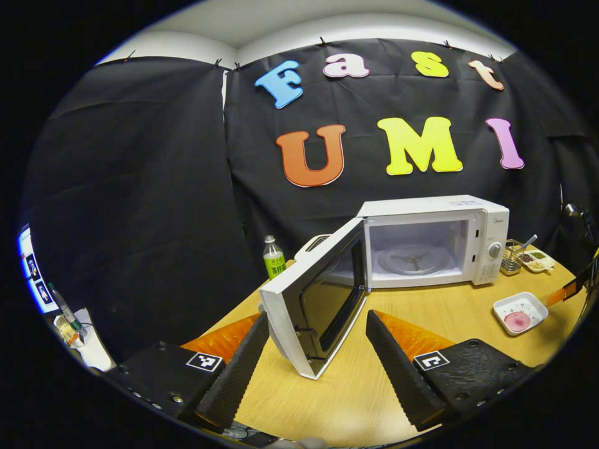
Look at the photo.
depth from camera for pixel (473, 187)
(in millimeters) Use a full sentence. Relative to the camera, pixel (473, 187) sits at a depth of 572 mm.
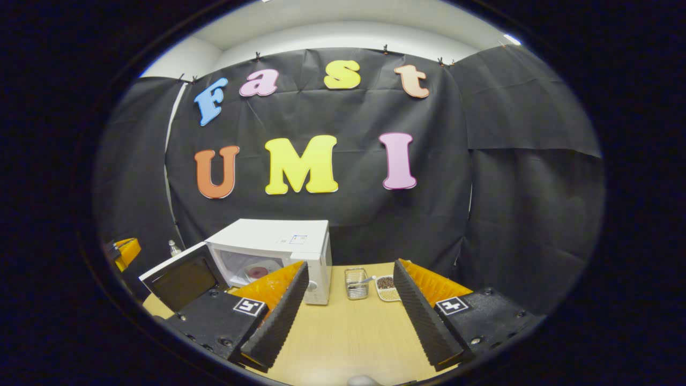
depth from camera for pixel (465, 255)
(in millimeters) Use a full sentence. Relative to the camera, pixel (465, 255) sits at a depth of 821 mm.
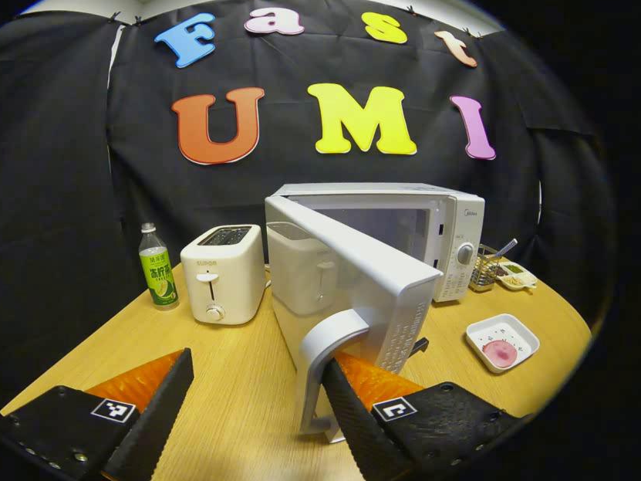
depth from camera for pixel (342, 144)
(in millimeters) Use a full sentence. Relative to the camera, pixel (342, 144) sits at a depth of 716 mm.
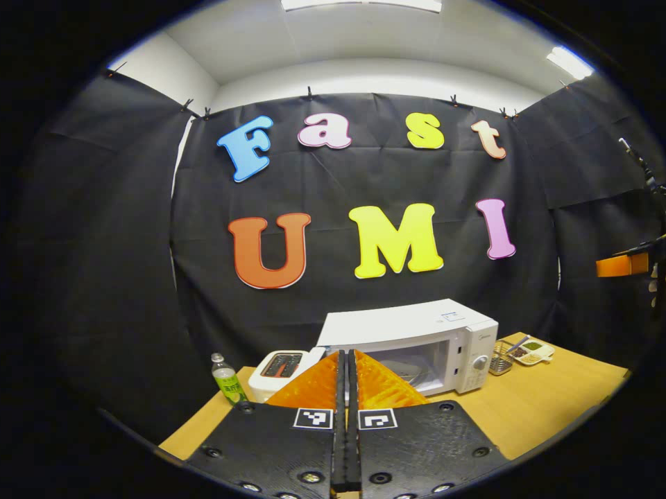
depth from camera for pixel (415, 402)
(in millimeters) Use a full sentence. Relative to the camera, pixel (415, 402) sits at a depth of 71 mm.
